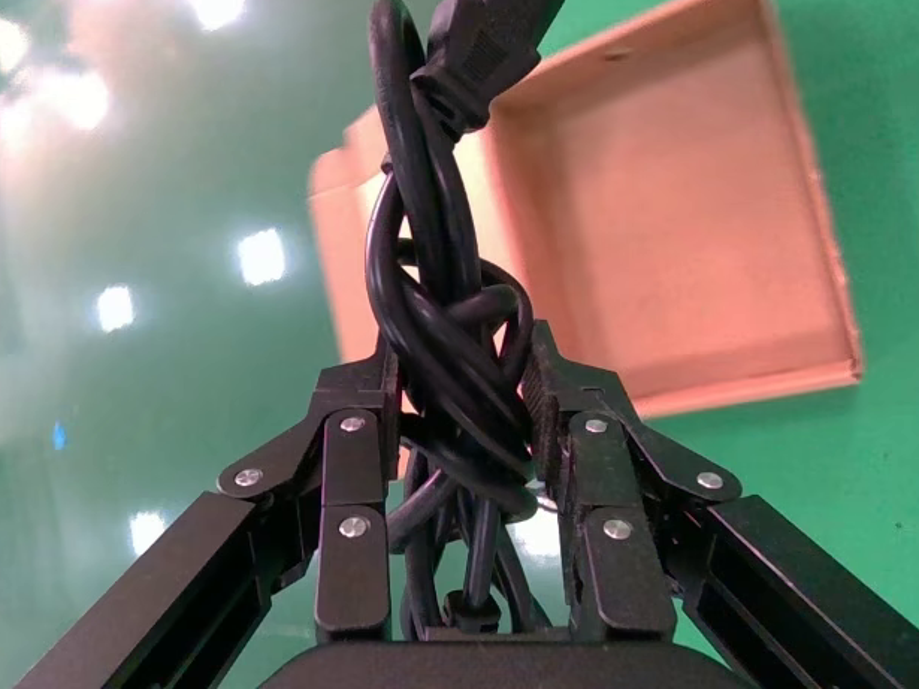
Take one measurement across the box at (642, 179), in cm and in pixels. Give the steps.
Actual span ≈ 23.3 cm
Edge pixels: (604, 32), (701, 407)
Apparent span = √((701 − 604)² + (407 − 32)²) = 387 px
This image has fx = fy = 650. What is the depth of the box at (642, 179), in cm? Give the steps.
Depth = focal length × actual span ÷ apparent span = 650 × 23.3 ÷ 387 = 39.1 cm
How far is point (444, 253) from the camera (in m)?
0.143
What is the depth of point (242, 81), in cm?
59.6
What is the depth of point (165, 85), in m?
0.653
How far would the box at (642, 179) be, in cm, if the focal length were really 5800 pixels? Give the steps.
Depth = focal length × actual span ÷ apparent span = 5800 × 23.3 ÷ 387 = 349.2 cm
